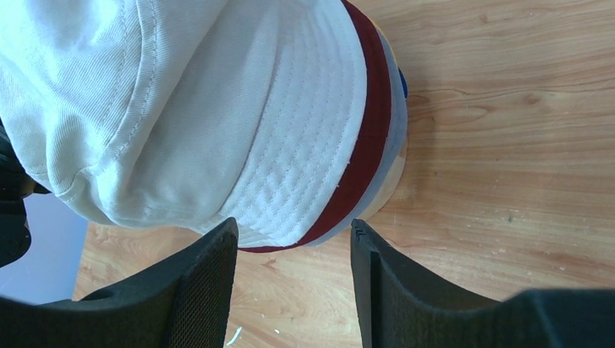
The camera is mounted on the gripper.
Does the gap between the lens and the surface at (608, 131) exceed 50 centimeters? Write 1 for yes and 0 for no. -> 0
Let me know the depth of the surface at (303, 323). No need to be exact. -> Depth: 36 centimeters.
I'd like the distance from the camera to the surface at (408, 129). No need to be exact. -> The surface at (408, 129) sits about 33 centimeters away.
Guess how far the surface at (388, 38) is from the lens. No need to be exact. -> About 36 centimeters.
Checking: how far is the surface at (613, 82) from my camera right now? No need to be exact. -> 23 centimeters.
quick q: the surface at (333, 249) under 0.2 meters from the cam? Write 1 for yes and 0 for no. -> 0
